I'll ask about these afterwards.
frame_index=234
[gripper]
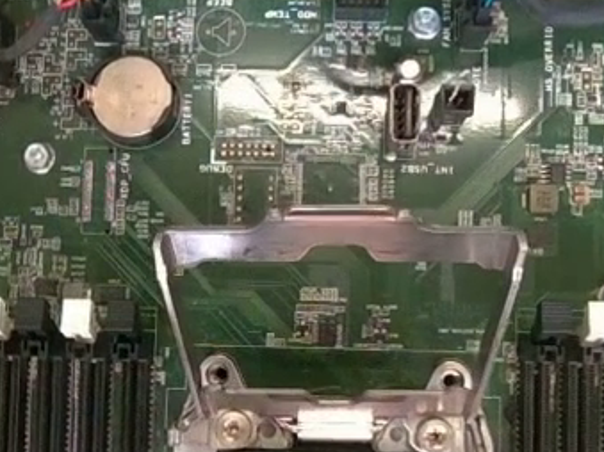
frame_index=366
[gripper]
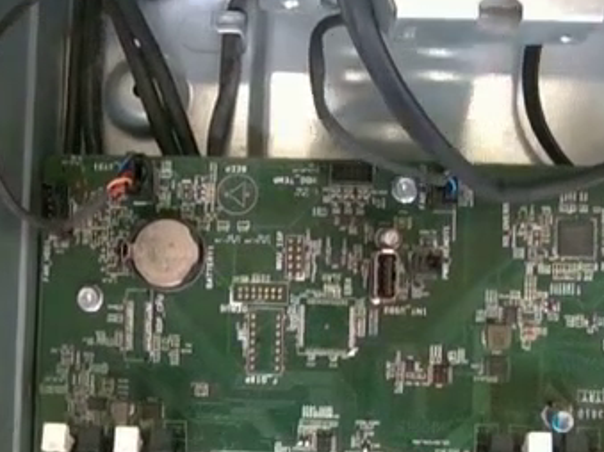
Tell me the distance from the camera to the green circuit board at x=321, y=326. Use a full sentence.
Relative to the camera, the green circuit board at x=321, y=326 sits at a depth of 8.3 inches.
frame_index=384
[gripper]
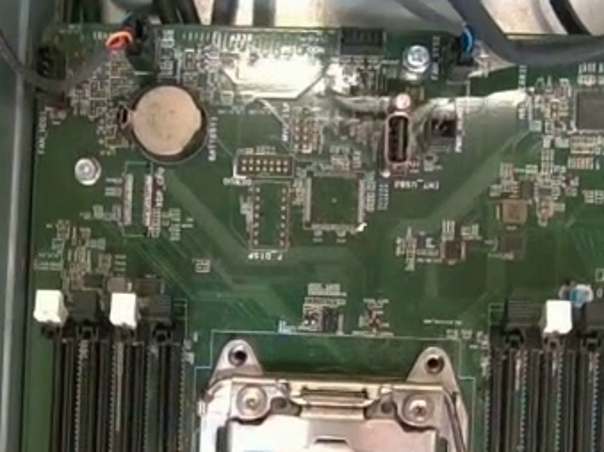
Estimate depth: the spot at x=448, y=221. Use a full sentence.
Seen from the camera, the spot at x=448, y=221 lies at a depth of 8.0 inches.
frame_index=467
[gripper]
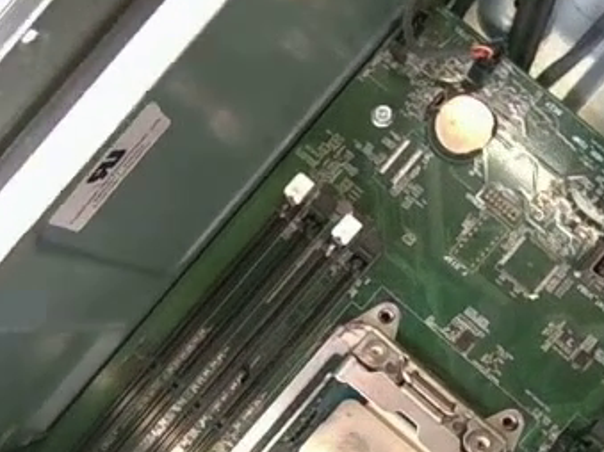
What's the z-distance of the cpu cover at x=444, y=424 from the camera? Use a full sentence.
Along the camera's viewing axis, the cpu cover at x=444, y=424 is 9.2 inches out.
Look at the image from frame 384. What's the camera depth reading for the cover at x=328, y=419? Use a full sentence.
The z-distance from the camera to the cover at x=328, y=419 is 7.5 inches.
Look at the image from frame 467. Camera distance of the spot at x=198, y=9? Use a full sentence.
The spot at x=198, y=9 lies at roughly 4.0 inches from the camera.
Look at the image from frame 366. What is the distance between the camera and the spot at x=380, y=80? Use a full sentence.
Relative to the camera, the spot at x=380, y=80 sits at a depth of 6.3 inches.
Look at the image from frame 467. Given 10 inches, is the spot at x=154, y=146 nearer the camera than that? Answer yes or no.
yes
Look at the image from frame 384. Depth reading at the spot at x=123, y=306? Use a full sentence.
Seen from the camera, the spot at x=123, y=306 lies at a depth of 7.3 inches.
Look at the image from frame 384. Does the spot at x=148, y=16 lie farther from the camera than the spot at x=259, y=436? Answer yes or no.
yes
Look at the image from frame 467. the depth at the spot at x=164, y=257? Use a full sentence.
The distance from the camera to the spot at x=164, y=257 is 8.7 inches.
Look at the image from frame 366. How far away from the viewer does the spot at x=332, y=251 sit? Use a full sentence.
The range from the camera to the spot at x=332, y=251 is 8.4 inches.
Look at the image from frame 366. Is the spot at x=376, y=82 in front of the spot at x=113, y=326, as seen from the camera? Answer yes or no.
yes
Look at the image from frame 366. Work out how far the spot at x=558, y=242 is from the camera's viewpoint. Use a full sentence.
Judging by eye, the spot at x=558, y=242 is 8.4 inches from the camera.
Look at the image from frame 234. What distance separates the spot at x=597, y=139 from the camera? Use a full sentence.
The distance between the lens and the spot at x=597, y=139 is 6.9 inches.
